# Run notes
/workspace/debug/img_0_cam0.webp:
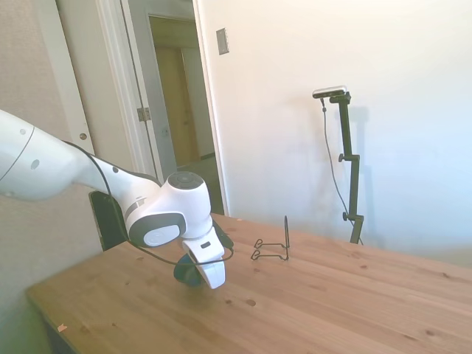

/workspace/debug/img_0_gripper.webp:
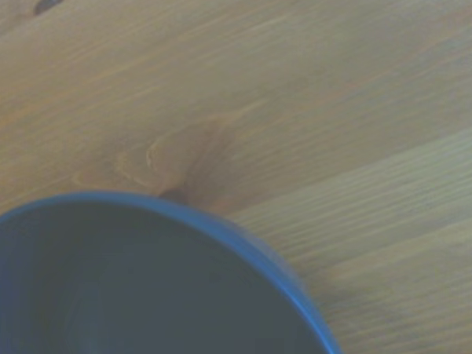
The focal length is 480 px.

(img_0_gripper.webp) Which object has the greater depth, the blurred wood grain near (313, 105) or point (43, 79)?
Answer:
point (43, 79)
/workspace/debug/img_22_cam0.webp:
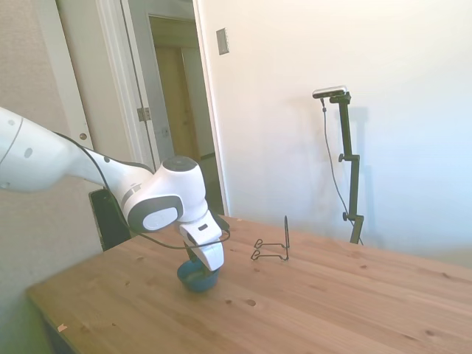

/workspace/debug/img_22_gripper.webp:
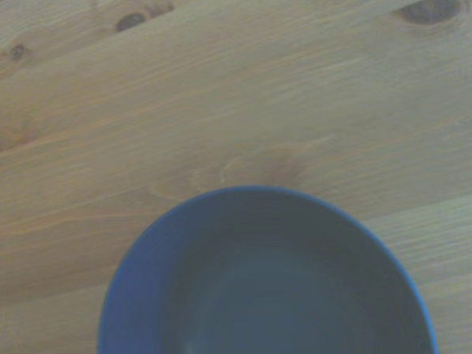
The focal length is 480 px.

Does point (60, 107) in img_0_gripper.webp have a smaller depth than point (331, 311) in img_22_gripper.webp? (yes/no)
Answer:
no
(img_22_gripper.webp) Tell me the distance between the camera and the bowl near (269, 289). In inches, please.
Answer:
8.5
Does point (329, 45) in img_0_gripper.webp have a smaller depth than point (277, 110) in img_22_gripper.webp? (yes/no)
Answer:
yes
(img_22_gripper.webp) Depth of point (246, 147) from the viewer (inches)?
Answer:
9.5
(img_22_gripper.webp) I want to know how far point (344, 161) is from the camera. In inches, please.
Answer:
8.9
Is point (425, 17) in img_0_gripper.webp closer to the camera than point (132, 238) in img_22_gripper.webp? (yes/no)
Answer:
yes
